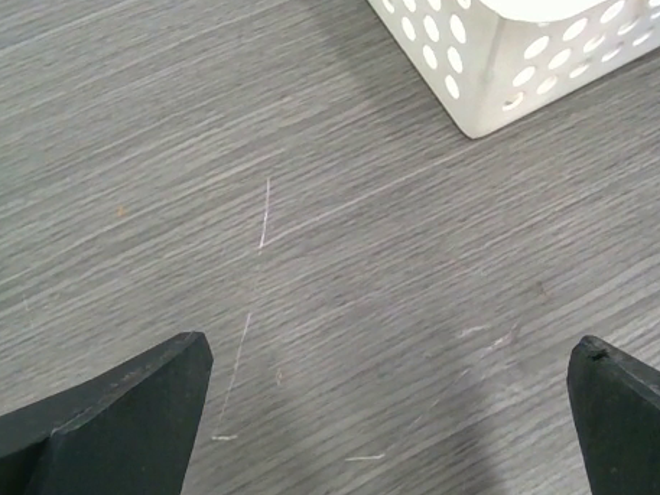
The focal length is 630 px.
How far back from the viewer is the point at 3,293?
0.766 feet

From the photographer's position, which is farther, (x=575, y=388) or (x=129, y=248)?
(x=129, y=248)

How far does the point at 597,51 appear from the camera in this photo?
0.706ft

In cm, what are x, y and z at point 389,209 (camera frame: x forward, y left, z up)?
(23.3, -2.3, 1.4)

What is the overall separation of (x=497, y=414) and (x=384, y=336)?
0.046 meters

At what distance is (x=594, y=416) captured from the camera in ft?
0.409

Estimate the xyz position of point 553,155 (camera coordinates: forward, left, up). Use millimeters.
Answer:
(235, -87, 36)

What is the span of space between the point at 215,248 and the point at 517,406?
0.120m

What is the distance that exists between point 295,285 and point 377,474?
7.1 centimetres

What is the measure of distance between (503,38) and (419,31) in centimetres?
5.7

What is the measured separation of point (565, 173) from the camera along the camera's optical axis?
23.2 cm

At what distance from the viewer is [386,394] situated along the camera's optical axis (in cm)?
20.8

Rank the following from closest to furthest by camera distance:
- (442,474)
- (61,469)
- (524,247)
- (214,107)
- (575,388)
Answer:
(61,469), (575,388), (442,474), (524,247), (214,107)

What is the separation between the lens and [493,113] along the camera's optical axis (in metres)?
0.219

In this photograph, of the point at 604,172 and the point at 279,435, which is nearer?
the point at 279,435

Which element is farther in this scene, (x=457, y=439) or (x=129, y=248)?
(x=129, y=248)

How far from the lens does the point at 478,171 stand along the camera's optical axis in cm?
23.5

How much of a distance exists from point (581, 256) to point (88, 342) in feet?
0.581

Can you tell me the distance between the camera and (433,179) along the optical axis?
23.6 centimetres

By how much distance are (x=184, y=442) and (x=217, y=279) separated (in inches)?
3.78

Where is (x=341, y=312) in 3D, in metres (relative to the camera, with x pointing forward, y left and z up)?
(0.220, -0.005, -0.023)

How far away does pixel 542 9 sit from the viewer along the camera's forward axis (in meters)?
0.159

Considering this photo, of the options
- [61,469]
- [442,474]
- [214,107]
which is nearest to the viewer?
[61,469]
